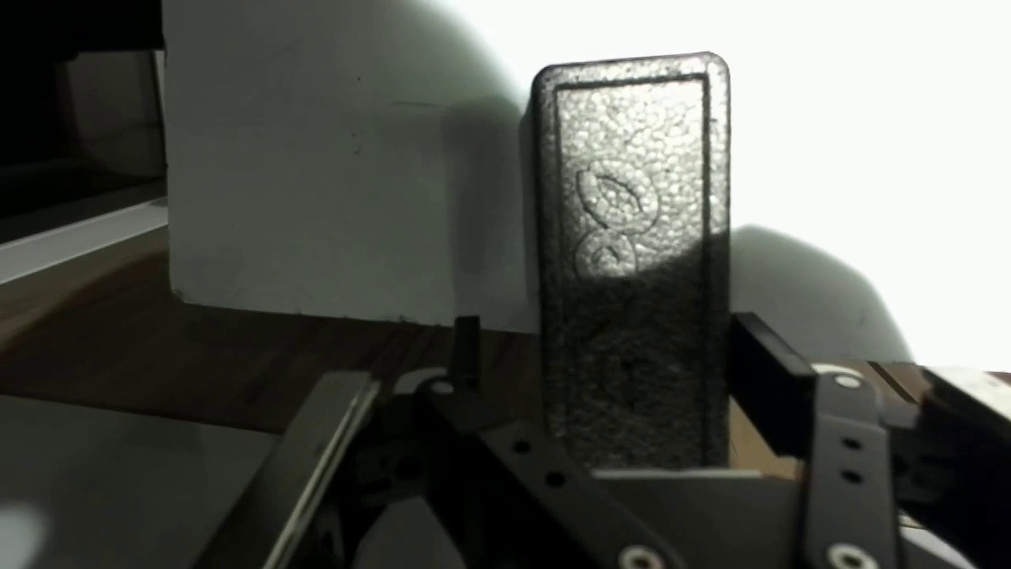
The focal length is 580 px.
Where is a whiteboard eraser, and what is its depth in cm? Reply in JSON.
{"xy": [632, 238], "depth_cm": 15.2}
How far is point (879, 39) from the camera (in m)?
0.166
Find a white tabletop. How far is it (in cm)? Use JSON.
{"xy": [332, 206], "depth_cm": 19.6}
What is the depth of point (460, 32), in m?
0.183
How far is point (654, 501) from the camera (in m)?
0.089
